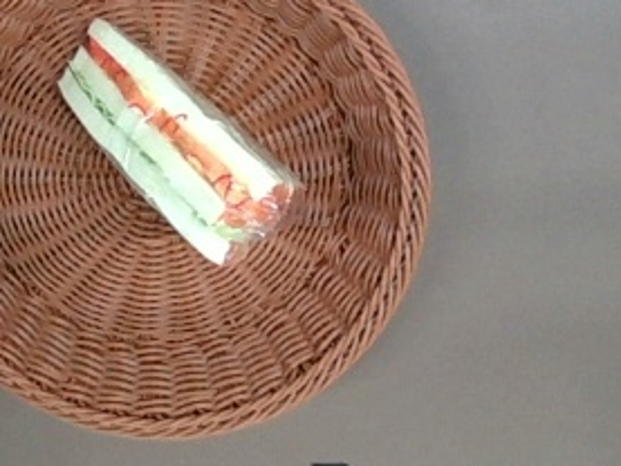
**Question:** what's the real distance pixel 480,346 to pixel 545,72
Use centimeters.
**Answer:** A straight line from pixel 480,346 to pixel 545,72 would be 17 centimeters long.

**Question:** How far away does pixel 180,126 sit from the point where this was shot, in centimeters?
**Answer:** From the lens, pixel 180,126 is about 42 centimeters away.

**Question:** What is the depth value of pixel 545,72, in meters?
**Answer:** The distance from the camera to pixel 545,72 is 0.53 meters.

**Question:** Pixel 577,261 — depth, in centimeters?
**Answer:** Pixel 577,261 appears at a camera distance of 57 centimeters.

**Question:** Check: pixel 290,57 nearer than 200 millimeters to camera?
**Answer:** no

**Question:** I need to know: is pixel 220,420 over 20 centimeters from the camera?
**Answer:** yes

